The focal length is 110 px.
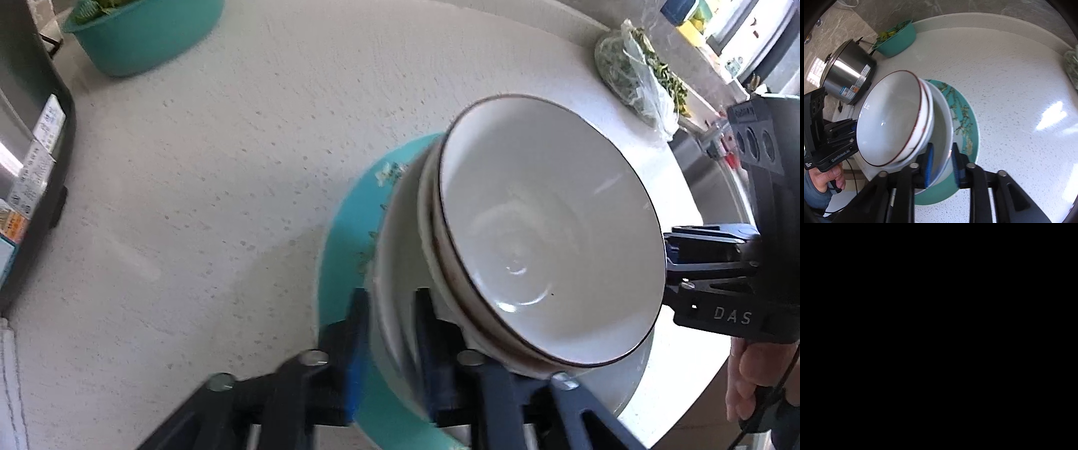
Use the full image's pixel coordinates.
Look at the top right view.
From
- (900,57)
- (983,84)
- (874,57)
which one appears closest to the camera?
(983,84)

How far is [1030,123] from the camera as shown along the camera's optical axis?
13.9cm

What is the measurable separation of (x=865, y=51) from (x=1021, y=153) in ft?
1.875

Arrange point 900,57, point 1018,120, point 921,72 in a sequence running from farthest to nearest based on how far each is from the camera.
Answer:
point 900,57 > point 921,72 > point 1018,120

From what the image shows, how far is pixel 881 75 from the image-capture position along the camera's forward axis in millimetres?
338

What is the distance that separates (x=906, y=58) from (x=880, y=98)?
24.6cm

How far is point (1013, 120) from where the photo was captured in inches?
6.00

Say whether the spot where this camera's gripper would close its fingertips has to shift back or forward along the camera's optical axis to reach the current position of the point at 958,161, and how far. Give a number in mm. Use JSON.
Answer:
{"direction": "back", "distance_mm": 48}

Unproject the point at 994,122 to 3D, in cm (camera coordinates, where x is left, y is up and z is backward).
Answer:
(-9.2, -0.8, -16.5)

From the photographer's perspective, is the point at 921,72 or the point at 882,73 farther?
the point at 882,73

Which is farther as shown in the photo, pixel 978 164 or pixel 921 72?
pixel 921 72

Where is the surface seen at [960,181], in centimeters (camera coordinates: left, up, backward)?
(-1.4, -4.6, -6.6)

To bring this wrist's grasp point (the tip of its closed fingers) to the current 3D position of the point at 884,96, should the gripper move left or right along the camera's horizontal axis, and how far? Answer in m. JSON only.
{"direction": "left", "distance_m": 0.085}

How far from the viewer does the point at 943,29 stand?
0.291m

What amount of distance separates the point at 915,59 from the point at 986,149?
31.2cm

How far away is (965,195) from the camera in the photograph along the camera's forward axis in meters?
0.142

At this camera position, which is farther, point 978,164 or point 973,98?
point 973,98

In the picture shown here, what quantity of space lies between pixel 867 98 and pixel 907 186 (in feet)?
0.459

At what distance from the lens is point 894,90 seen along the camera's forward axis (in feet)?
0.447

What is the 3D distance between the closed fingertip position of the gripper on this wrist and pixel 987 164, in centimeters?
8.7

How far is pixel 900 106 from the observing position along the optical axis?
14.3 cm

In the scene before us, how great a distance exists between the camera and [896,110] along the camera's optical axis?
0.144 m

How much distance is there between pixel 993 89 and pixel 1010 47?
0.159 m

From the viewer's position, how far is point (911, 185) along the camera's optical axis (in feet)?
0.186

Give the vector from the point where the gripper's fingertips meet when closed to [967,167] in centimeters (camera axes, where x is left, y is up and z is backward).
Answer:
(-2.0, -0.2, 5.5)

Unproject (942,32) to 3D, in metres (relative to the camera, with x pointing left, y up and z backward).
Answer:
(-0.005, 0.301, -0.285)

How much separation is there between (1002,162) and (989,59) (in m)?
0.219
